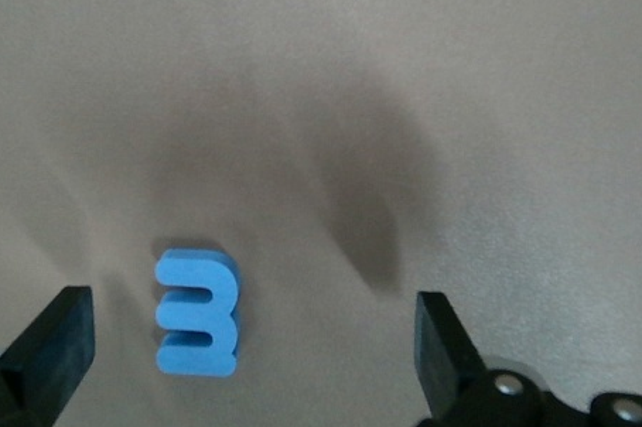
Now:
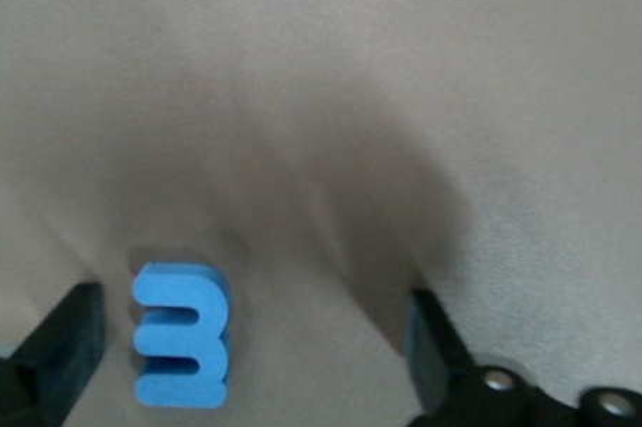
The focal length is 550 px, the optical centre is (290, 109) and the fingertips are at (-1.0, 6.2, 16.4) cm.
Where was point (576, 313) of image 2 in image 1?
[549, 299]
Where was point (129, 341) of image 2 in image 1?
[151, 316]
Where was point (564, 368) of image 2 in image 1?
[538, 348]
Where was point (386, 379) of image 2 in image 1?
[378, 355]
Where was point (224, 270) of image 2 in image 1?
[235, 256]
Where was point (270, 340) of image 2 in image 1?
[276, 317]
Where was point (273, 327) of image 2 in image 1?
[278, 306]
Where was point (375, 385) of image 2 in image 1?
[368, 360]
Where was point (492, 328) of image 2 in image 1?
[474, 312]
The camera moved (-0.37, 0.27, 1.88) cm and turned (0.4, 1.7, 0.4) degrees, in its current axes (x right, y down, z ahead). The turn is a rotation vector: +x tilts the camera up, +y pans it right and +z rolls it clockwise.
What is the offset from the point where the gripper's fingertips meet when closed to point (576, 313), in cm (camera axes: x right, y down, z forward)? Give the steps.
Match in image 1: (549, 299)
Lens distortion: small
With the camera's turn undone = (549, 299) rotated by (-0.4, -1.7, -0.4) degrees = (531, 299)
Shift in x = 531 - 576 = -45 px
Pixels from centre = 531 - 290 = 241 px
Depth = (focal length × move right - pixels from centre × move ahead) / shift = (550 × (-0.37) - 241 × 1.88) / (-45) = (-203.5 - 453.08) / (-45) = -656.58 / (-45) = 14.6 cm
Right of the camera = (x - centre x) × depth / focal length = (576 - 290) × 14.6 / 550 = 7.6 cm
Down from the camera = (y - centre y) × depth / focal length = (313 - 109) × 14.6 / 550 = 5.4 cm
Offset = (right, down, depth) - fingertips = (7.6, 5.4, 14.6) - (-1.0, 6.2, 16.4) = (8.6, -0.8, -1.8) cm
Is that point where the fingertips would close? no
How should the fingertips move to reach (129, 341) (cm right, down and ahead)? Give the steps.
Match in image 1: (151, 316)
Lens distortion: small
With the camera's turn undone = (151, 316) rotated by (-0.4, -1.7, -0.4) degrees = (135, 323)
Shift in y = 323 - 341 = -18 px
Pixels from centre = 323 - 109 = 214 px
Depth = (focal length × move down - pixels from centre × move ahead) / shift = (550 × 0.27 - 214 × 1.88) / (-18) = (148.5 - 402.32) / (-18) = -253.82 / (-18) = 14.1 cm
Right of the camera = (x - centre x) × depth / focal length = (129 - 290) × 14.1 / 550 = -4.1 cm
Down from the camera = (y - centre y) × depth / focal length = (341 - 109) × 14.1 / 550 = 5.9 cm
Offset = (right, down, depth) - fingertips = (-4.1, 5.9, 14.1) - (-1.0, 6.2, 16.4) = (-3.1, -0.3, -2.3) cm
Is that point where the fingertips would close? maybe
